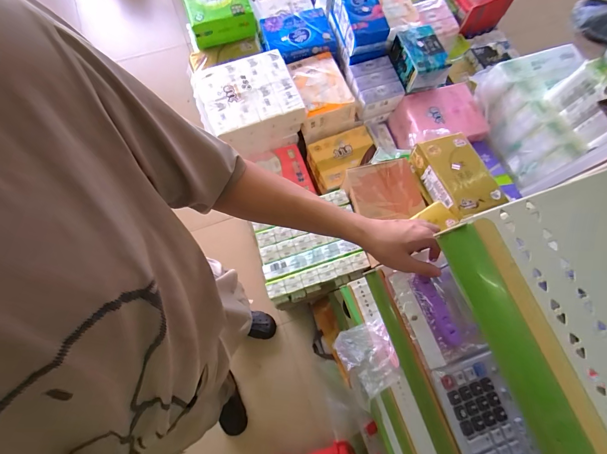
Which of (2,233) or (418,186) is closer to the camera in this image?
(2,233)

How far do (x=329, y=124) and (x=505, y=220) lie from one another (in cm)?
111.3

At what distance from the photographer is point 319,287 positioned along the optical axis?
38.80 inches

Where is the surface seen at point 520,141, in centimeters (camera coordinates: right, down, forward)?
(79.8, -31.6, 111.2)

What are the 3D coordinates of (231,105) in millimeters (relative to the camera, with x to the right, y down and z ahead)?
(-264, -444, 1105)

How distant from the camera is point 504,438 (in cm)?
41.9

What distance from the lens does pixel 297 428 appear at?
54.53 inches

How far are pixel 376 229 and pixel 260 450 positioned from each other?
56.82 inches

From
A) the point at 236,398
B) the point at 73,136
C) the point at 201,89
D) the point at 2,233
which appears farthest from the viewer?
the point at 236,398

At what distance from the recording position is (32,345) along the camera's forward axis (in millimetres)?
192

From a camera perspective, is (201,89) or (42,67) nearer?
(42,67)

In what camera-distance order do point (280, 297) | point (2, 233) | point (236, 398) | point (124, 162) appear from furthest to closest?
point (236, 398) → point (280, 297) → point (124, 162) → point (2, 233)

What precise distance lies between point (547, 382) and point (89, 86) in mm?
377

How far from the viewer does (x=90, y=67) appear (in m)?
0.206

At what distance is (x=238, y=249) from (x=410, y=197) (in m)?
1.012

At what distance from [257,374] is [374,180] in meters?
1.110

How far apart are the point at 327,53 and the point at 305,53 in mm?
96

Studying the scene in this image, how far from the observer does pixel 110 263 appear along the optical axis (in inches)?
9.21

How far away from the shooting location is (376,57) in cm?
124.9

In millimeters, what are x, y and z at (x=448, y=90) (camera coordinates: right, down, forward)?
(615, -579, 1278)

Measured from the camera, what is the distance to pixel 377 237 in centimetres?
42.6

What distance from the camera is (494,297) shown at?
231 millimetres

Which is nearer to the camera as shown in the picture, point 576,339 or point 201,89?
point 576,339
